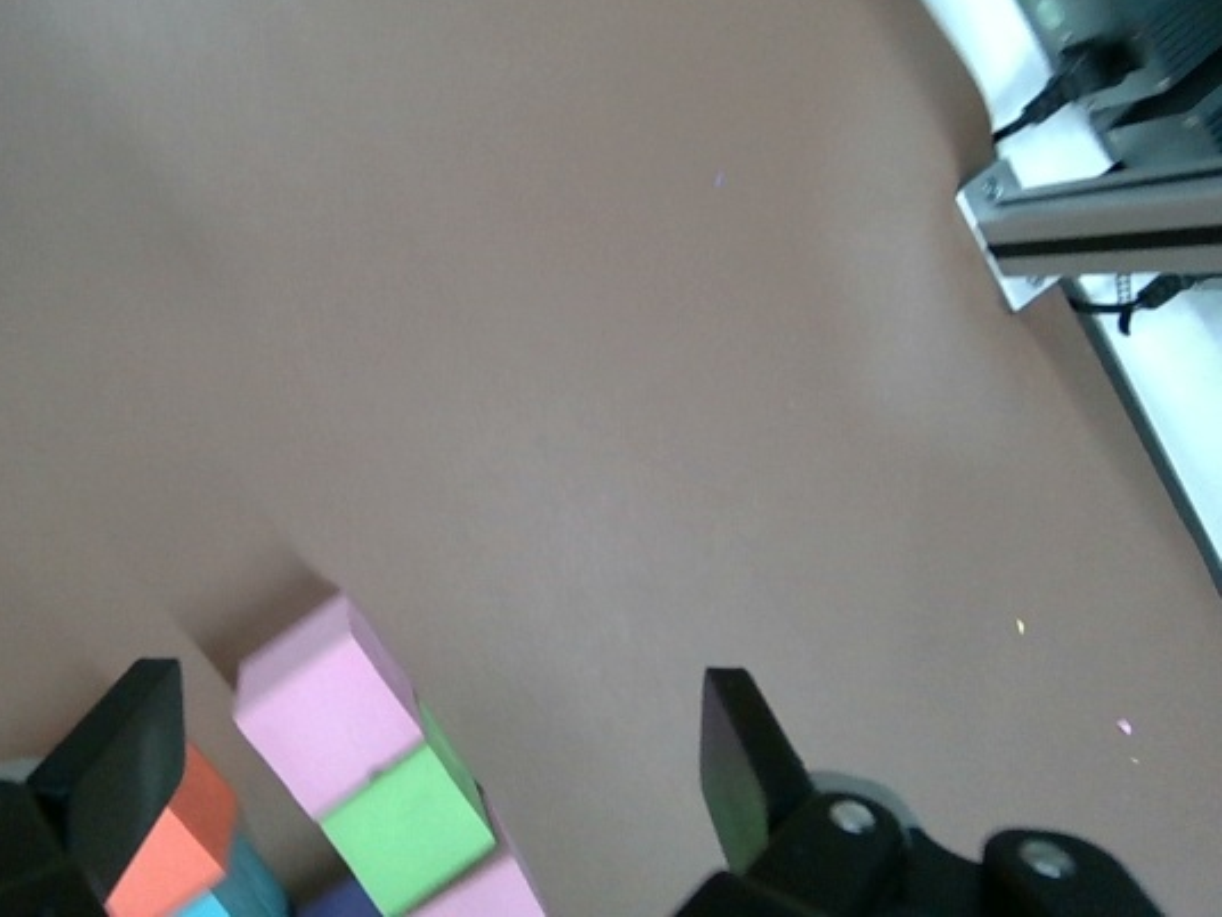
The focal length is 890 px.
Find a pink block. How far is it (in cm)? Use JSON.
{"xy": [327, 705], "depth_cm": 38.3}
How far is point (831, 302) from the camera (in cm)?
49.0
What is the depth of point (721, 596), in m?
0.490
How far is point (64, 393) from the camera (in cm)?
40.7
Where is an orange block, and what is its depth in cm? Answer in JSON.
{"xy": [181, 861], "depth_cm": 37.6}
